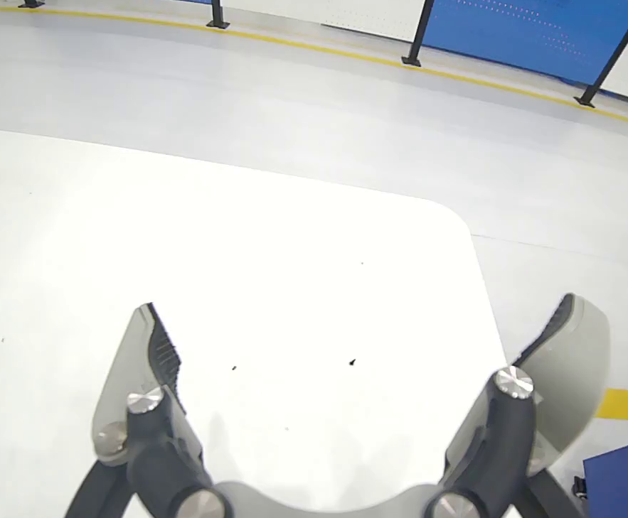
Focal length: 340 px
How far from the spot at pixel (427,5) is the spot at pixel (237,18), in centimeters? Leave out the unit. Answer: 128.8
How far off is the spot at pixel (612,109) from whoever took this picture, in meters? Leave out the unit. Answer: 2.580
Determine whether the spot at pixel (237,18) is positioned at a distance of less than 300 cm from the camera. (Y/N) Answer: Y.
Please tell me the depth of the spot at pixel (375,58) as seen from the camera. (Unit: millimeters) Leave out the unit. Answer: 2413
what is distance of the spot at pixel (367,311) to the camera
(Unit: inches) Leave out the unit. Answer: 12.2
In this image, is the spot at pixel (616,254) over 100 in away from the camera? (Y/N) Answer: N.
